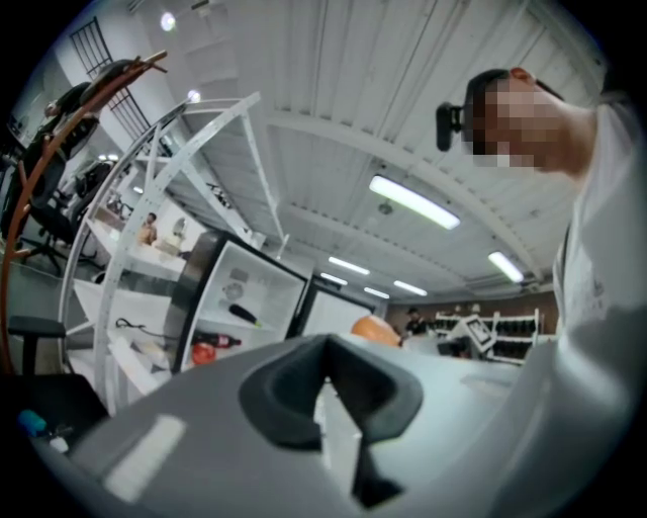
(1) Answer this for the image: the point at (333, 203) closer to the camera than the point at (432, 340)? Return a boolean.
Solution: False
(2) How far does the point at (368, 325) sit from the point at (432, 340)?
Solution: 0.3 ft.
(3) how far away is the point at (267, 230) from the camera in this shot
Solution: 6.5 ft.
